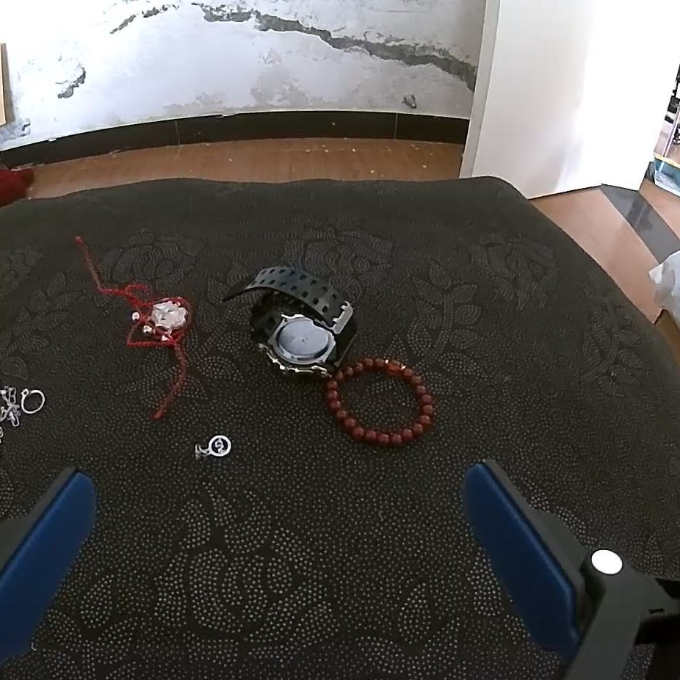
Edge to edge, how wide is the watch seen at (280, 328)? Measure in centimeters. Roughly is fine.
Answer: 7 cm
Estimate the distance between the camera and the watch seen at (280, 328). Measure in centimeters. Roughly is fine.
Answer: 30 cm
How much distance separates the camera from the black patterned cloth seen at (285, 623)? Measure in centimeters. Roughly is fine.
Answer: 19 cm
